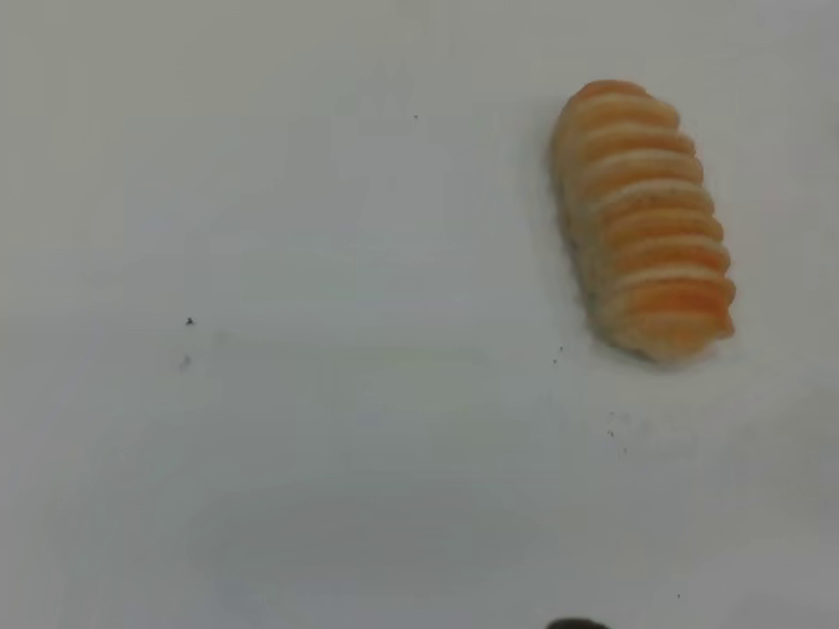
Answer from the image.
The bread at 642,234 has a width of 0.062 meters.
